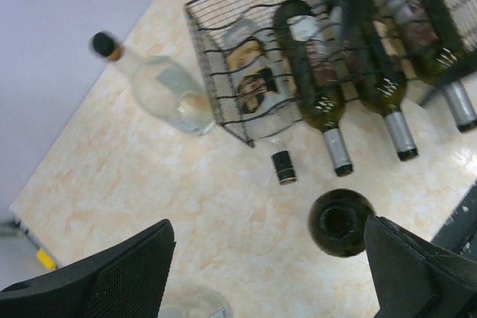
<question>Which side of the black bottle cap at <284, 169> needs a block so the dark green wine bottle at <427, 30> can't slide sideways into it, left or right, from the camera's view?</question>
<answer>right</answer>
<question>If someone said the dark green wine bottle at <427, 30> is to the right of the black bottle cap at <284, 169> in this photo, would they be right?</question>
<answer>yes</answer>
